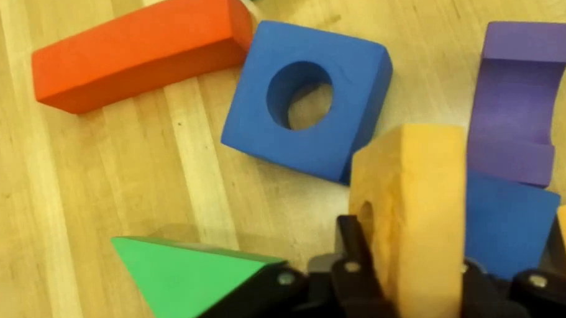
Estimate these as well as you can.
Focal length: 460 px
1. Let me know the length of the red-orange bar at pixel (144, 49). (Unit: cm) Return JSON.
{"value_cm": 15.7}
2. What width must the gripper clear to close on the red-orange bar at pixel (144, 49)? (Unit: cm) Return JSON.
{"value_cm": 5.1}
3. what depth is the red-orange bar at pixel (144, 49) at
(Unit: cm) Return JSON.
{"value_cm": 28.4}
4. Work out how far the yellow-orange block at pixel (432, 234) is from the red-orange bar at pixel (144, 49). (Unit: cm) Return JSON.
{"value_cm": 23.8}
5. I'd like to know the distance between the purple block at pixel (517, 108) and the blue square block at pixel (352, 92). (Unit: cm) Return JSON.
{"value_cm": 8.2}
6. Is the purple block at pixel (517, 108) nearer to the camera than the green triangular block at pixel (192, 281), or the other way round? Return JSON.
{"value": "purple block"}
